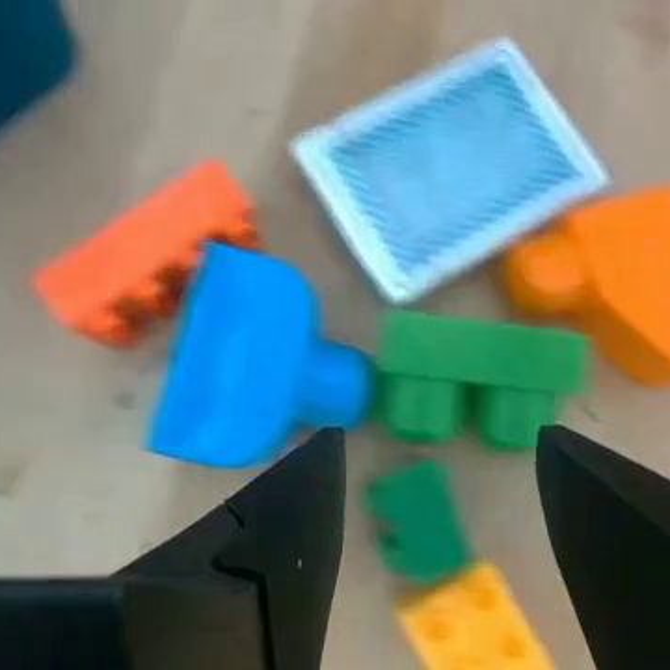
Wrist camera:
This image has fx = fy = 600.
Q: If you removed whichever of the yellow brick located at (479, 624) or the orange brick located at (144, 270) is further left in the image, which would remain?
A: the yellow brick
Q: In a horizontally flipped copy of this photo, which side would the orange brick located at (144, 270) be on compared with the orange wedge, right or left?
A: right
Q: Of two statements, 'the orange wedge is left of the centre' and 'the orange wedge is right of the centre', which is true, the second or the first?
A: the second
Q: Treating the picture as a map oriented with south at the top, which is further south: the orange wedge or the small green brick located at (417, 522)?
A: the orange wedge
